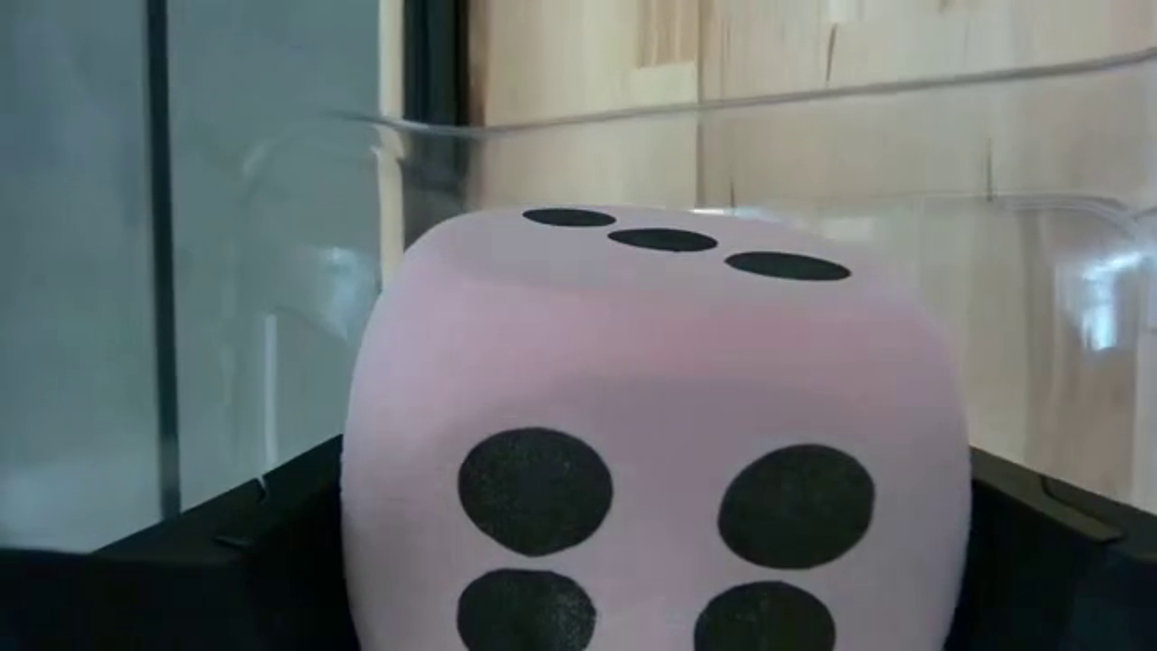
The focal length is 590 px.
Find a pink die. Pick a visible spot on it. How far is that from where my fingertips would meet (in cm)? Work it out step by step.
Where the fingertips would meet: pixel (636, 433), depth ~ 11.0 cm
Pink die: pixel (657, 445), depth ~ 6.0 cm
Forward = object depth - fingertip depth = 6.0 - 11.0 = -5.0 cm
Right of the fingertips ~ -0.2 cm
Down from the fingertips ~ -0.7 cm
Straight-line distance = sqrt(forward**2 + right**2 + down**2) = sqrt((-5.0)**2 + (-0.2)**2 + (-0.7)**2) = 5.1 cm
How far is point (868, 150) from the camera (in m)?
0.194
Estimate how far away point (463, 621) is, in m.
0.064
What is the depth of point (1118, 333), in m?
0.172
